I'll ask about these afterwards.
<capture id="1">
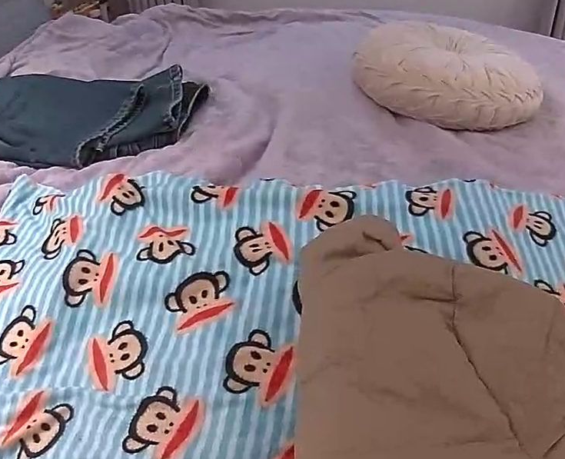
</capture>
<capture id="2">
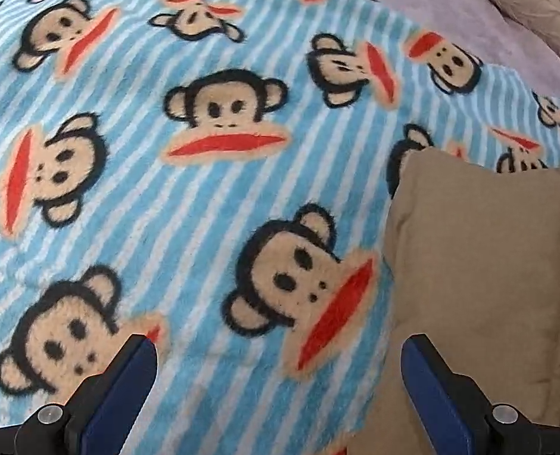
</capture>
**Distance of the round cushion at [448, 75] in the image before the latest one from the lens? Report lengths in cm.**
74.0 cm

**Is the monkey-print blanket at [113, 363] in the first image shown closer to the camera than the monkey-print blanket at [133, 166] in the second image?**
no

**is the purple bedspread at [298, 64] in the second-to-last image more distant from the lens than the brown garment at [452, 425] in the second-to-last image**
yes

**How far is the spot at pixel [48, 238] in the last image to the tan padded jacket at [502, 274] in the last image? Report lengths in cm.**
22.6 cm

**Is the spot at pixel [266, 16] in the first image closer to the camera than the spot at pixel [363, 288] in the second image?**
no

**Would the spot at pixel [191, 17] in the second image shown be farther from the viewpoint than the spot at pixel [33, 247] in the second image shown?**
yes

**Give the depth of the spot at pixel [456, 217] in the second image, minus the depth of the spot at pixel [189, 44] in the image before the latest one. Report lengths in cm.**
-104.6 cm

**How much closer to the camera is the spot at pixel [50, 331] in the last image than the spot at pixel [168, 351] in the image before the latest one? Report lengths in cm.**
33.4 cm

